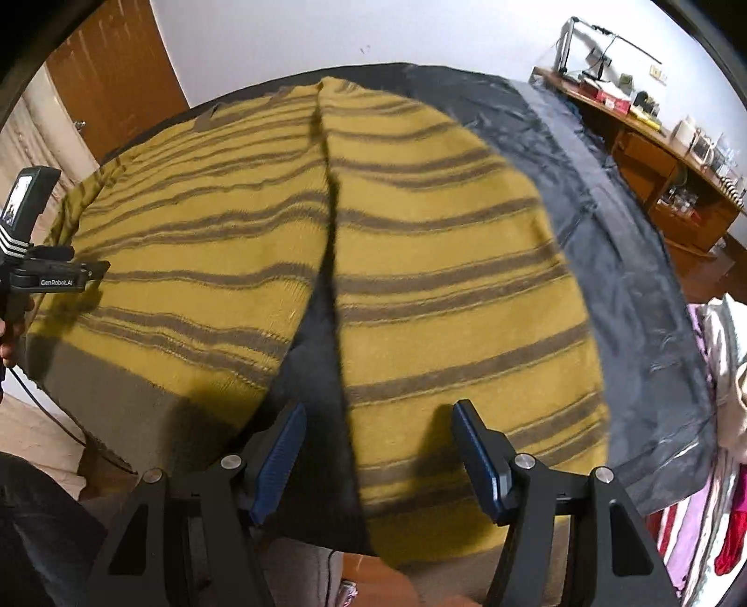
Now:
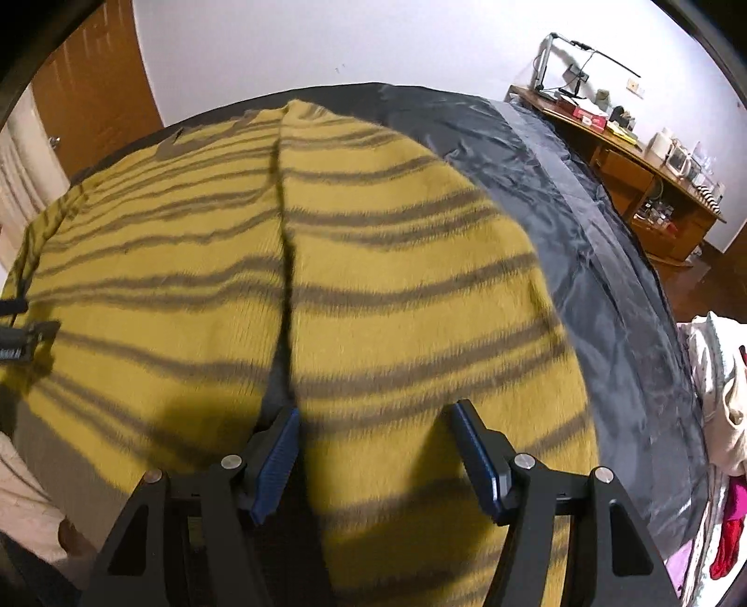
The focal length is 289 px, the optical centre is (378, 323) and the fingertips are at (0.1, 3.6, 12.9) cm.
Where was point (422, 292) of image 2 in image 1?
[442, 223]
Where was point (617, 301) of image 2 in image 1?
[618, 246]
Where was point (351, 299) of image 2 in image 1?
[384, 223]
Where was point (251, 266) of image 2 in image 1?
[302, 198]
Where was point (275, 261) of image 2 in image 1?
[322, 195]
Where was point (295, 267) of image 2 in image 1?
[339, 198]
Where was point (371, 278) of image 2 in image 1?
[400, 210]
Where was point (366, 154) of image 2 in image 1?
[395, 121]
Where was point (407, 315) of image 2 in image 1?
[429, 238]
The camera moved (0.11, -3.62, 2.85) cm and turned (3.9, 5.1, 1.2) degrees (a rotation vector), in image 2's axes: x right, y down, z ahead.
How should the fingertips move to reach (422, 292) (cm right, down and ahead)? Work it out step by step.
Same point in image 1: (442, 223)
Lens distortion: too large to triangulate
Estimated depth ≈ 14.4 cm
Right of the camera = (x - centre x) * depth / focal length = (422 - 378) * 14.4 / 289 = 2.2 cm
Down from the camera = (y - centre y) * depth / focal length = (292 - 323) * 14.4 / 289 = -1.5 cm
From the fingertips = (right, down, depth) - fingertips = (2.2, -1.5, 14.4) - (0.1, 3.6, 12.9) = (2.1, -5.1, 1.5) cm
Between the fingers? no
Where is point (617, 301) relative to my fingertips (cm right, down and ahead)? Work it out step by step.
Same point in image 1: (618, 246)
Lens distortion: too large to triangulate
Estimated depth ≈ 15.5 cm
Right of the camera ≈ 17.3 cm
Down from the camera ≈ -1.6 cm
From the fingertips = (right, down, depth) - fingertips = (17.3, -1.6, 15.5) - (0.1, 3.6, 12.9) = (17.2, -5.2, 2.6) cm
Between the fingers? no
